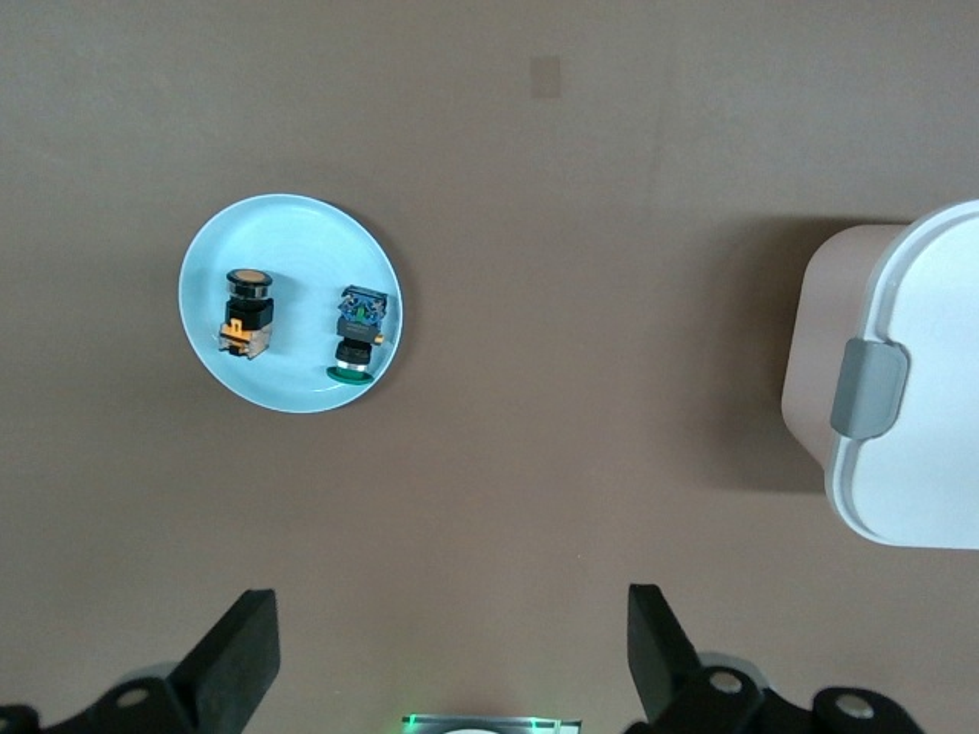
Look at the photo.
fingertip-to-orange switch at <247, 314> distance:
0.375 metres
pre-approach gripper alignment for the light blue plate at <288, 239>:
left 0.161 metres, then up 0.145 metres
the blue-and-black switch at <355, 328> up/down from approach axis (gripper frame):
up 0.071 metres
wrist-cam TCP alignment to the white box at <918, 390>:
right 0.280 metres, then up 0.033 metres
forward distance from the gripper tips along the gripper's pointing direction to the white box at <918, 390>:
0.214 metres
sideways offset of the blue-and-black switch at <355, 328> from fingertips:
left 0.104 metres
